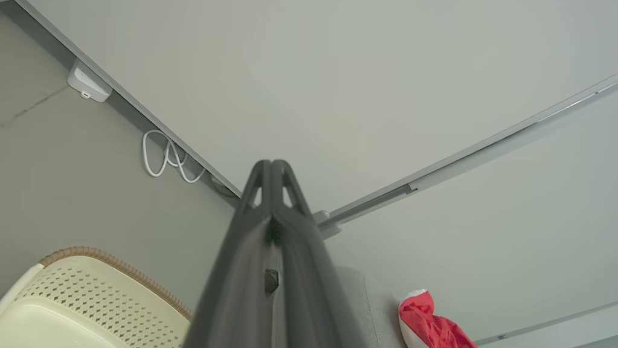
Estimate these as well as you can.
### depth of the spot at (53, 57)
Approximately 60.1 cm

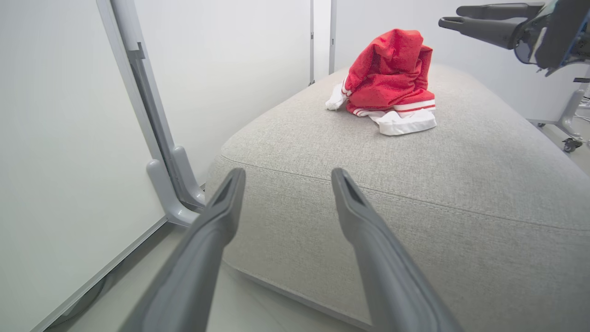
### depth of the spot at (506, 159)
Approximately 25.9 cm

